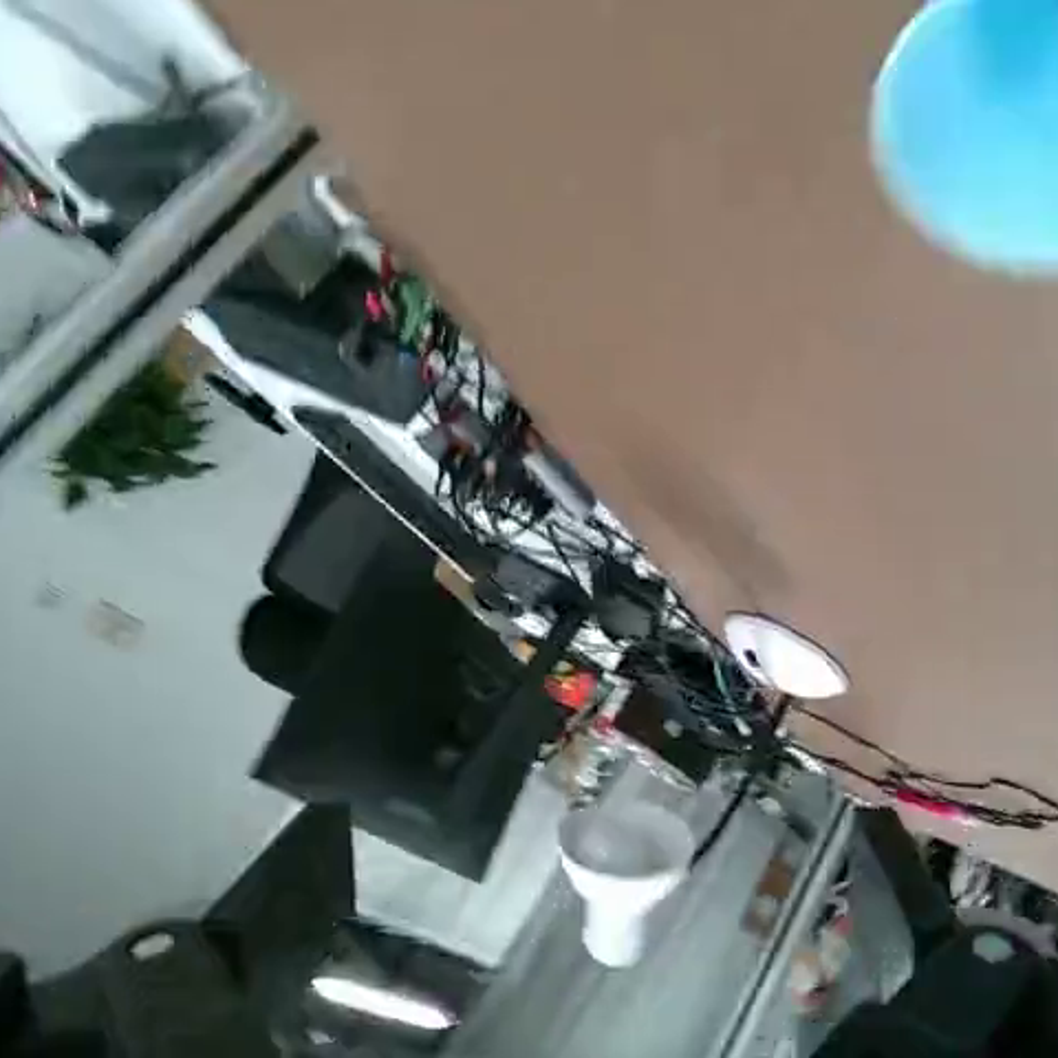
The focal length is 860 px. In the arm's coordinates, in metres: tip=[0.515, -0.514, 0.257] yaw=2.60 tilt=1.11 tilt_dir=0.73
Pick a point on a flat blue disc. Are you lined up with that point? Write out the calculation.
Flat blue disc: at (1048, 122)
Spot straight below the gripper: (1027, 122)
Gap right in the picture ≈ 0.004 m
Gap up in the picture ≈ 0.000 m
Picture right, in the arm's axes = (cos(yaw), sin(yaw)) = (cos(2.60), sin(2.60)) = (-0.857, 0.516)
Picture up, in the arm's axes = (-sin(yaw), cos(yaw)) = (-0.516, -0.857)
Move = gap right × picture right + gap up × picture up = 0.004 × (-0.857, 0.516) + 0.000 × (-0.516, -0.857) = (-0.003, 0.002) m
Target = tip + move = (0.515, -0.514) + (-0.003, 0.002) = (0.512, -0.512) m
Length of the move = √((-0.003)² + 0.002²) = 0.004 m
Lined up (within 0.02 m)? 0.004 < 0.02, so yes
